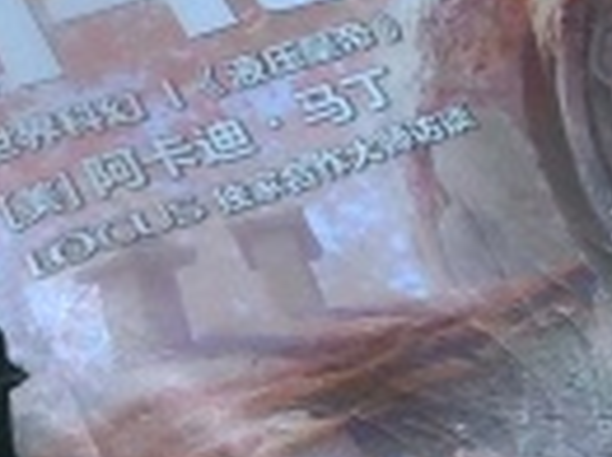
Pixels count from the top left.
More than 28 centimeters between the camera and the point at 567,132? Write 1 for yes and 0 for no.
0
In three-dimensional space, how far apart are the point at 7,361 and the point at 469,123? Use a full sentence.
distance from the point at 7,361 to the point at 469,123 is roughly 6.0 centimeters
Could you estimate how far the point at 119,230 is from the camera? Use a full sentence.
Along the camera's viewing axis, the point at 119,230 is 10.4 centimeters out.
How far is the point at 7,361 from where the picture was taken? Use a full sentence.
The point at 7,361 appears at a camera distance of 8.7 centimeters.
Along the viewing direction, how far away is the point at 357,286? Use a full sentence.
The picture puts the point at 357,286 at a depth of 10.4 centimeters.
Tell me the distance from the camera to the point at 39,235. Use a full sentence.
Along the camera's viewing axis, the point at 39,235 is 10.3 centimeters out.
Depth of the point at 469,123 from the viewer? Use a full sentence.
The camera's distance to the point at 469,123 comes out to 12.0 centimeters.
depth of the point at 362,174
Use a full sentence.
The estimated depth of the point at 362,174 from the camera is 11.3 centimeters.
